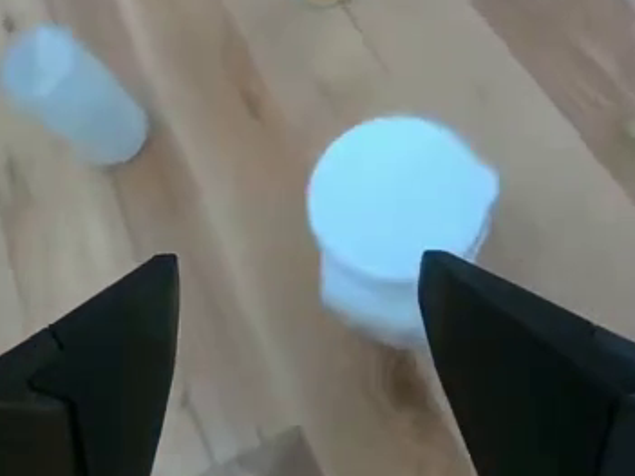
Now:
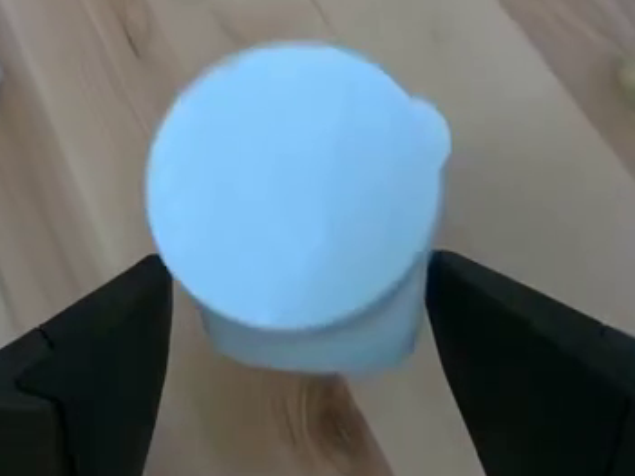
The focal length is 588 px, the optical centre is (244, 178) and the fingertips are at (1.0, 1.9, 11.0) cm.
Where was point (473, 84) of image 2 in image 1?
[512, 137]
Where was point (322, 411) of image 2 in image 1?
[396, 377]
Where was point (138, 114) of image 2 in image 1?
[255, 157]
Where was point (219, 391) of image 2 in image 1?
[316, 361]
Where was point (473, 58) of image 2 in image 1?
[511, 118]
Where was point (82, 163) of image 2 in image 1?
[211, 191]
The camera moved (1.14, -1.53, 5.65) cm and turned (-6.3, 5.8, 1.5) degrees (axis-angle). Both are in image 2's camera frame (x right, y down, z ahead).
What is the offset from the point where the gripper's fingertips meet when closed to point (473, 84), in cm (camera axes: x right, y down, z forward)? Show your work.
Same point in image 1: (512, 137)
Lens distortion: small, but the point shifts too little to triangulate reliably
Depth ≈ 15.8 cm
Right of the camera = (x - centre x) * depth / focal length = (473 - 244) * 15.8 / 588 = 6.2 cm
Down from the camera = (y - centre y) * depth / focal length = (84 - 178) * 15.8 / 588 = -2.5 cm
Offset = (right, down, depth) - fingertips = (6.2, -2.5, 15.8) - (1.0, 1.9, 11.0) = (5.2, -4.4, 4.8) cm
Would the fingertips close on that exact spot? no
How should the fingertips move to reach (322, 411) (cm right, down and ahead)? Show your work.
Same point in image 1: (396, 377)
Lens distortion: small
Without the rotation = (396, 377) rotated by (6.3, -5.8, -1.5) degrees = (334, 301)
Parallax in y = 301 - 411 = -110 px
Pixels from centre = 301 - 178 = 123 px
Depth = (focal length * move down - pixels from centre * move ahead) / parallax = (588 * (-1.53) - 123 * 5.65) / (-110) = (-899.64 - 694.95) / (-110) = -1594.59 / (-110) = 14.5 cm
Right of the camera = (x - centre x) * depth / focal length = (322 - 244) * 14.5 / 588 = 1.9 cm
Down from the camera = (y - centre y) * depth / focal length = (411 - 178) * 14.5 / 588 = 5.7 cm
Offset = (right, down, depth) - fingertips = (1.9, 5.7, 14.5) - (1.0, 1.9, 11.0) = (0.9, 3.8, 3.5) cm
Would the fingertips close on that exact spot? no
